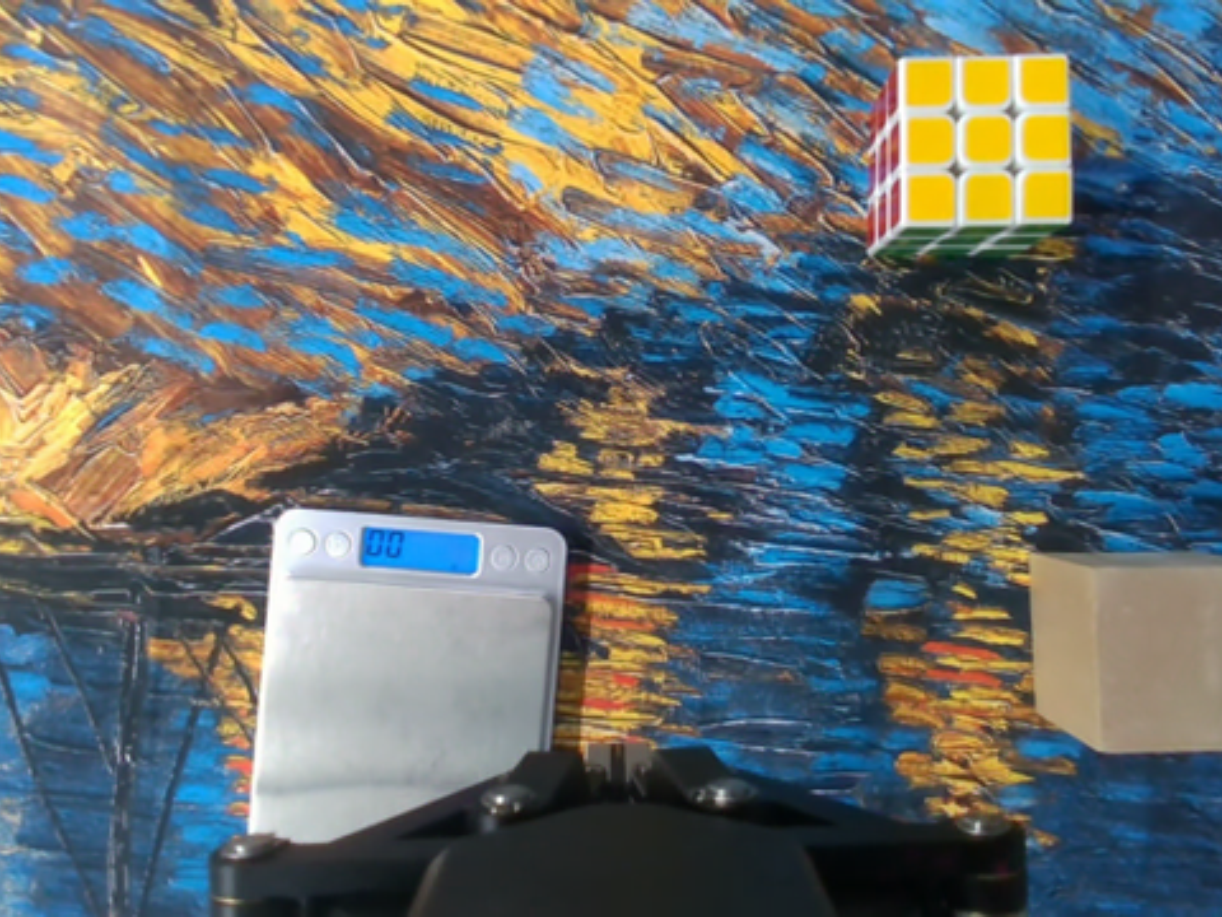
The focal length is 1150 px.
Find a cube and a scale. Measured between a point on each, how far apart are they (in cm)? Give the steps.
Cube: pixel (973, 115), depth ≈ 37.1 cm
Scale: pixel (408, 686), depth ≈ 40.8 cm
Difference in the image plane ≈ 26.9 cm
Depth difference = 40.8 - 37.1 = 3.7 cm
Straight-line distance = √(difference in the image plane² + depth difference²) = √(26.9² + 3.7²) = 27.2 cm
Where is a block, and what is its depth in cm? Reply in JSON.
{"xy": [1154, 622], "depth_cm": 36.0}
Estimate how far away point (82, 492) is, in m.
0.424
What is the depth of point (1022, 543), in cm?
42.3
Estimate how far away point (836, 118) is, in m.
0.426
